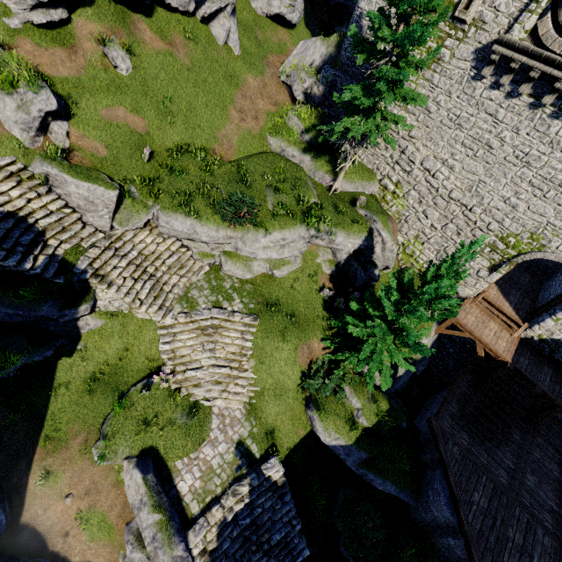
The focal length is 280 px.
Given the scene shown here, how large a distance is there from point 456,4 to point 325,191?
9433mm

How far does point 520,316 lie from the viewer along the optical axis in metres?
15.6

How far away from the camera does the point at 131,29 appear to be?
514 inches

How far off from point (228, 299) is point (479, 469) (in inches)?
522

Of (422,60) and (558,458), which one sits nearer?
(422,60)

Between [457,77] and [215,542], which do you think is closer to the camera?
[215,542]

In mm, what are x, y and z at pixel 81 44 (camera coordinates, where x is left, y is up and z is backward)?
(8415, 9968, -11836)

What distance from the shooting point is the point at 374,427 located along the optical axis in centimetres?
1273

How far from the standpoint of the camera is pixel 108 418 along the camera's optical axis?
10.4 metres

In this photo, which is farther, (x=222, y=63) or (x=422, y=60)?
(x=222, y=63)

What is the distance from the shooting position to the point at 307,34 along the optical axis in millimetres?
22141

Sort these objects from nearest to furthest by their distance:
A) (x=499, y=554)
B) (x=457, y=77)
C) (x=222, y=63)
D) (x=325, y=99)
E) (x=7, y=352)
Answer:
(x=7, y=352)
(x=499, y=554)
(x=457, y=77)
(x=222, y=63)
(x=325, y=99)

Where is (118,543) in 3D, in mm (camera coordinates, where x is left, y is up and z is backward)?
(5675, -9131, -9789)

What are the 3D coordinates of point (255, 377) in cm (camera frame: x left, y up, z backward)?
(116, -432, -1262)

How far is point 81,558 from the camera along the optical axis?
32.1 feet

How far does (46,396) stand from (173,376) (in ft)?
15.4

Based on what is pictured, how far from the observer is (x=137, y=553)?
8.81m

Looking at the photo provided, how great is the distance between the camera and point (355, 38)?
11.7m

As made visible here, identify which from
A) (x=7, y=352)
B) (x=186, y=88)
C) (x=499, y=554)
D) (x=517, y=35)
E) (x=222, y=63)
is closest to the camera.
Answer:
(x=7, y=352)

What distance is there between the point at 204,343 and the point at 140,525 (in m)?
6.20

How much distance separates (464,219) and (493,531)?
13.7 meters

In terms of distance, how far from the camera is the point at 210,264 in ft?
46.2

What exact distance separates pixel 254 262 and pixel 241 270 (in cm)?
76
